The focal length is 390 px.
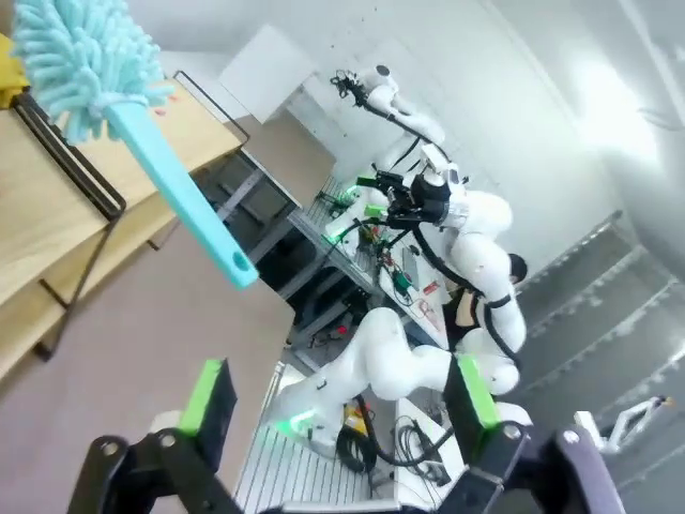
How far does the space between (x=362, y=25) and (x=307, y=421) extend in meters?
3.866

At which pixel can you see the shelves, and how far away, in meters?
(42, 214), 0.313 meters

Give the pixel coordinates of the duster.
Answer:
(182,202)

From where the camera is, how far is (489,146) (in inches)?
161.63

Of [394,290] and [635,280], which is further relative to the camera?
[635,280]

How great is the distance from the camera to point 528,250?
4.814 metres

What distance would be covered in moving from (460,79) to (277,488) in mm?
4150

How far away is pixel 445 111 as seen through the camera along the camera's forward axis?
3950 mm

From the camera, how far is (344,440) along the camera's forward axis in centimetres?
109.7

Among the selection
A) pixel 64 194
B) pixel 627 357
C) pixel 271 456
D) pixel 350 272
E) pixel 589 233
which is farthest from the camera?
pixel 589 233

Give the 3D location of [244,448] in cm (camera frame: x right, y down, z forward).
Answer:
(-19.0, 38.8, 75.0)

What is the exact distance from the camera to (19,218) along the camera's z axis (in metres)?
0.286

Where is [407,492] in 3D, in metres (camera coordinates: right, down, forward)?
(0.221, 0.685, 1.025)

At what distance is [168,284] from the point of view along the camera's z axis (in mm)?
890

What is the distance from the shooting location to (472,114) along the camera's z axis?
3.928 m

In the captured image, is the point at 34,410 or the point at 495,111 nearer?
the point at 34,410

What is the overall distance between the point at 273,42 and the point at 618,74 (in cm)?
250.1

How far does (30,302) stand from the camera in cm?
41.3

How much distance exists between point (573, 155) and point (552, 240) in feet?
4.039
